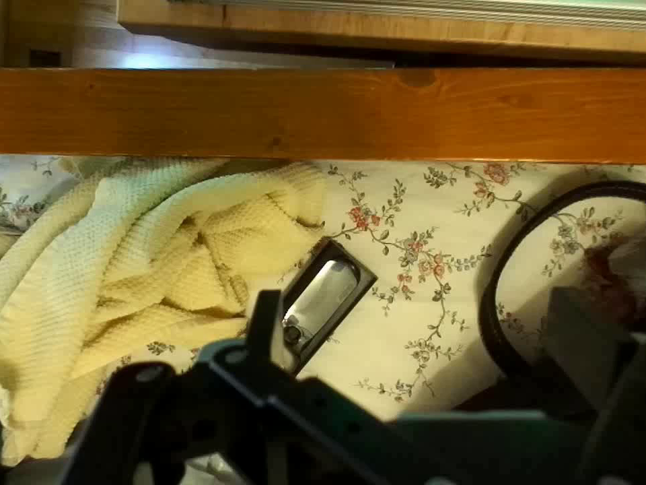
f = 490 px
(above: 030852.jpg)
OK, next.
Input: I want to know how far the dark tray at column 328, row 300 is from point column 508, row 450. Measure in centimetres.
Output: 40.6 centimetres
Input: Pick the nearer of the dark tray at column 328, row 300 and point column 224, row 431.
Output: Point column 224, row 431
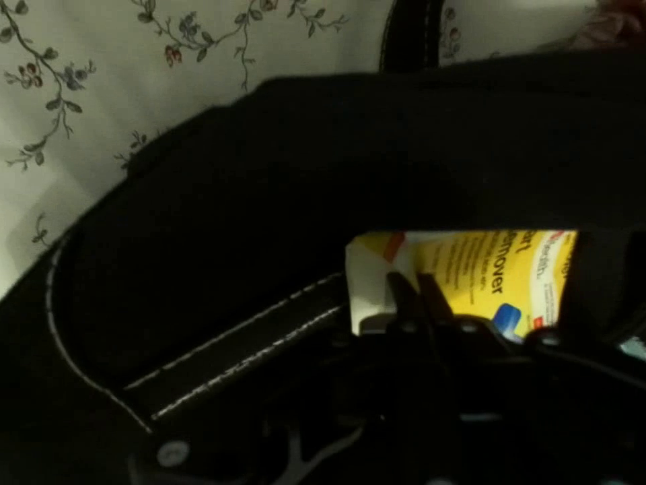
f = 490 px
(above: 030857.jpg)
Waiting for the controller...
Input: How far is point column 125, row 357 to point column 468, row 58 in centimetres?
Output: 21.1 centimetres
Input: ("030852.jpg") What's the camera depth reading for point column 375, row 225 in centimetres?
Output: 48.6 centimetres
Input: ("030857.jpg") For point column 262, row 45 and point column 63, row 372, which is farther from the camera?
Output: Point column 262, row 45
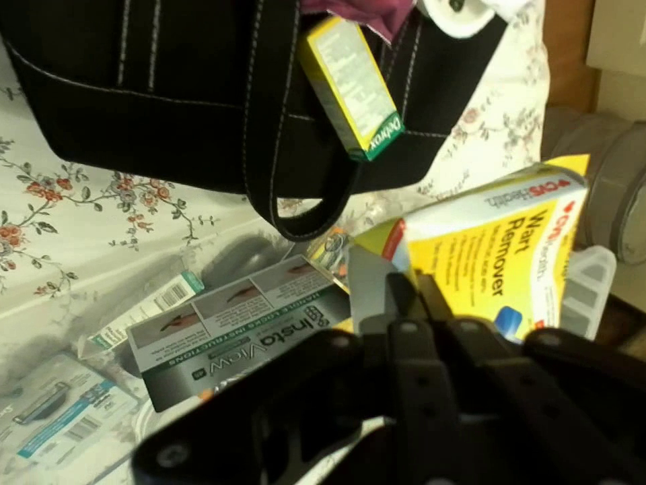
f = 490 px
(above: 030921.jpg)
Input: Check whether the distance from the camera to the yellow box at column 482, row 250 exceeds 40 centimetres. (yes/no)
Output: No
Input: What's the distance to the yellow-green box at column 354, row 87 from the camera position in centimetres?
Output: 35.4 centimetres
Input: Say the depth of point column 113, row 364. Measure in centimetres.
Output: 47.3 centimetres
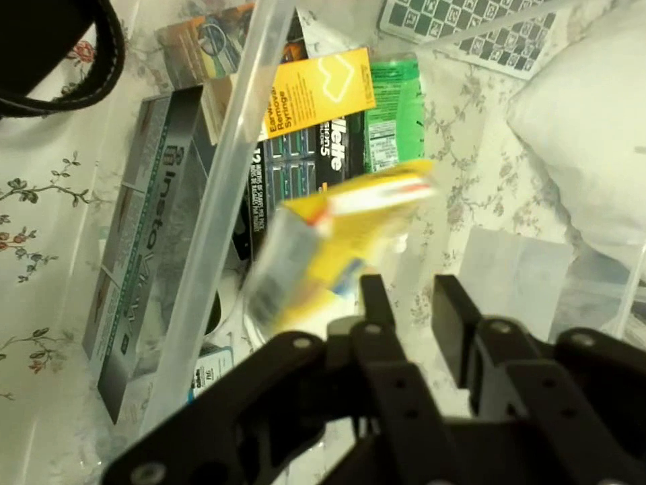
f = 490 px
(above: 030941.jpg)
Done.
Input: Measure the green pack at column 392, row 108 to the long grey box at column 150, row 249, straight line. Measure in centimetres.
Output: 34.1 centimetres
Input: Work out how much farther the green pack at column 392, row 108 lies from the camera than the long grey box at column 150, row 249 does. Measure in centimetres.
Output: 27.3 centimetres
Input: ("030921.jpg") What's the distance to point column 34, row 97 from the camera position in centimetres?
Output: 26.1 centimetres
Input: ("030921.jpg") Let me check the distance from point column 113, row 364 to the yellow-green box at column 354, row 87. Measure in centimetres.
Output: 34.1 centimetres
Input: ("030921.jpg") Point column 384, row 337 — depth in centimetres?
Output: 13.0 centimetres
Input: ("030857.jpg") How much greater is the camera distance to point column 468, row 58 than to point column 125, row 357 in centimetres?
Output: 9.1 centimetres
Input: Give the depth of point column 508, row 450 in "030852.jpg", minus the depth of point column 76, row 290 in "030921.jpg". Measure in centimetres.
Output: -35.5 centimetres
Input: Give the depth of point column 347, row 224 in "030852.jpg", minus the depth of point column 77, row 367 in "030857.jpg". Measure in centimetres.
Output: 33.8 centimetres
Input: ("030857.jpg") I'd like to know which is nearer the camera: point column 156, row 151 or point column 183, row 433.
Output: Point column 183, row 433
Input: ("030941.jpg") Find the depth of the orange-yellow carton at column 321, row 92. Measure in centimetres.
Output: 40.4 centimetres
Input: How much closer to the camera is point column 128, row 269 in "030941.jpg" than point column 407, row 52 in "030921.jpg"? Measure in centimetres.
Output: 14.6 centimetres
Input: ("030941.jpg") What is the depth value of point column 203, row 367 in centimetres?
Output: 43.0 centimetres
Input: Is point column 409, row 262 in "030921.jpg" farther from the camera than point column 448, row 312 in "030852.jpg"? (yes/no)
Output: No
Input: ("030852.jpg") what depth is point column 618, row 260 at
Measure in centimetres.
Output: 43.4 centimetres
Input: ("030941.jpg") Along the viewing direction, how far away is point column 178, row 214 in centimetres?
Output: 21.2 centimetres
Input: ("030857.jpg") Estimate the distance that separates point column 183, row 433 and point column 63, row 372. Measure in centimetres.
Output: 8.1 centimetres
